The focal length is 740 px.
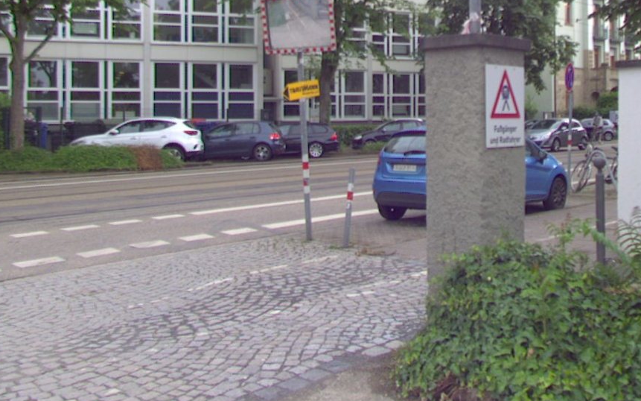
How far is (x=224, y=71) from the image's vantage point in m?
41.4

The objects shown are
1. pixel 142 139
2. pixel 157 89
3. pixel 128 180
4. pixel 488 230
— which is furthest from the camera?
pixel 157 89

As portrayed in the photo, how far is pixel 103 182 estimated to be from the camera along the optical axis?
19917 mm

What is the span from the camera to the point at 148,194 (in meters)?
16.1

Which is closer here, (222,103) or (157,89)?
(222,103)

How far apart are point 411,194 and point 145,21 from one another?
28.4m

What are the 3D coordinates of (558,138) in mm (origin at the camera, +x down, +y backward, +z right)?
(-2620, -31794, 10481)

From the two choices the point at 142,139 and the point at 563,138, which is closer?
the point at 142,139

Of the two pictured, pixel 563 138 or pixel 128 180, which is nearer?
pixel 128 180

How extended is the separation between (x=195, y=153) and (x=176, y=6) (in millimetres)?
17912

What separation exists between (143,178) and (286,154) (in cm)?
861

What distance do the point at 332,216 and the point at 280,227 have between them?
1.20 metres

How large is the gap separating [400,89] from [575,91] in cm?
1785

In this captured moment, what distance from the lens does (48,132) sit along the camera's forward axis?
35001mm

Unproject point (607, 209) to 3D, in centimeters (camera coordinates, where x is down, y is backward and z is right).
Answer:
(8, -579, 228)

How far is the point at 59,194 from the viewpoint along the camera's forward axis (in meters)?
16.2

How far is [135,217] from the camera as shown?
12.0 m

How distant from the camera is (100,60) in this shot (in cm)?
3530

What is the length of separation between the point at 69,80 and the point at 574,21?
1613 inches

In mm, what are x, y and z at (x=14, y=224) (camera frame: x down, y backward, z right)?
(310, -11616, -4513)

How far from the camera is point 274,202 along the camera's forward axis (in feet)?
46.2

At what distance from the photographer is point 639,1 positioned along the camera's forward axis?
52.8ft

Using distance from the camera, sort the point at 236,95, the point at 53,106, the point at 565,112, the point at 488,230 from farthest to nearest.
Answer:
the point at 565,112 → the point at 236,95 → the point at 53,106 → the point at 488,230
